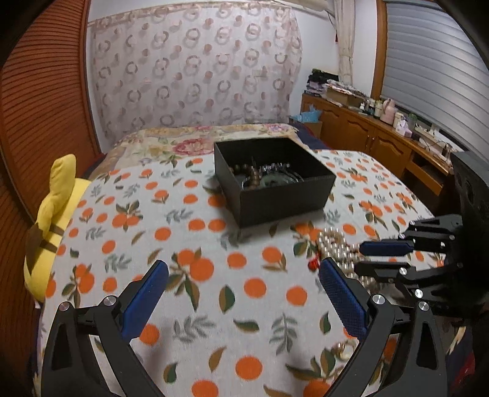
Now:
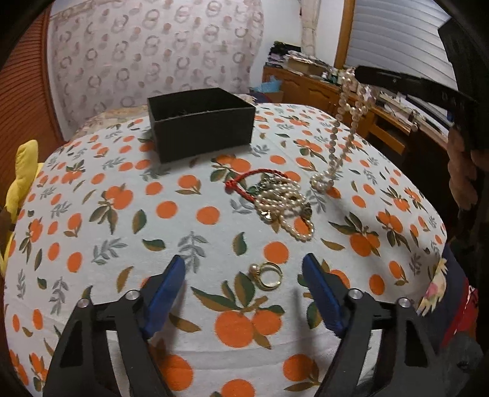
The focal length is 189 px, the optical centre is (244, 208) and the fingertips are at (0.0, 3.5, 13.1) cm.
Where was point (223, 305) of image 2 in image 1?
[311, 376]
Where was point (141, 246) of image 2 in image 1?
[232, 327]
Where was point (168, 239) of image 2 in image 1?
[261, 321]
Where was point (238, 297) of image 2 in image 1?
[323, 369]
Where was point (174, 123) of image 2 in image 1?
[259, 192]
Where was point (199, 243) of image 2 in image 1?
[291, 324]
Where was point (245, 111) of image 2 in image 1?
[327, 181]
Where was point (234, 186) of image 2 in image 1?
[316, 262]
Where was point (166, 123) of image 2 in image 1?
[252, 192]
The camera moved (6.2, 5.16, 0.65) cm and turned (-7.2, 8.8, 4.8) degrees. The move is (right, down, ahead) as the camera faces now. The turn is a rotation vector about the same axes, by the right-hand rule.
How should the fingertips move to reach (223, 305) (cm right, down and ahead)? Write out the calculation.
Match in image 1: (311, 376)
Lens distortion: too large to triangulate
Depth ≈ 11.6 cm
Right of the camera ≈ -1.4 cm
Down from the camera ≈ 6.7 cm
From the fingertips = (right, down, depth) - fingertips = (-1.4, 6.7, 11.6) - (0.0, 3.5, 13.1) = (-1.4, 3.2, -1.5) cm
Between the fingers? no
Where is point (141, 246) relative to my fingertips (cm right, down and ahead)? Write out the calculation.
Match in image 1: (232, 327)
Lens distortion: too large to triangulate
Depth ≈ 13.6 cm
Right of the camera ≈ -8.5 cm
Down from the camera ≈ 3.2 cm
From the fingertips = (right, down, depth) - fingertips = (-8.5, 3.2, 13.6) - (0.0, 3.5, 13.1) = (-8.5, -0.3, 0.5) cm
Between the fingers? no
